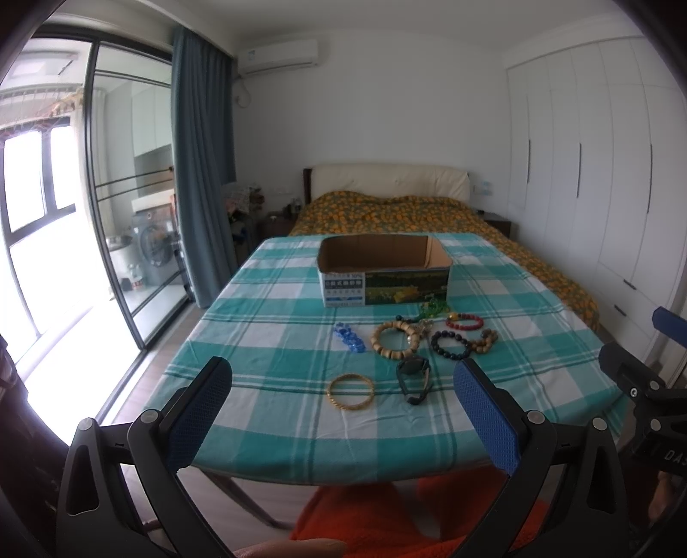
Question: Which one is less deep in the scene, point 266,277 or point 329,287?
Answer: point 329,287

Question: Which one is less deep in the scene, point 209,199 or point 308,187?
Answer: point 209,199

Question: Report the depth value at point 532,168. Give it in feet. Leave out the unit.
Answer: 6.7

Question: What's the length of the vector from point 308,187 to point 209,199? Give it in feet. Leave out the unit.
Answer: 3.5

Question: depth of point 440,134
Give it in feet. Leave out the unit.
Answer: 7.7

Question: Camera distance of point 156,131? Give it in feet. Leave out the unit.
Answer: 6.1

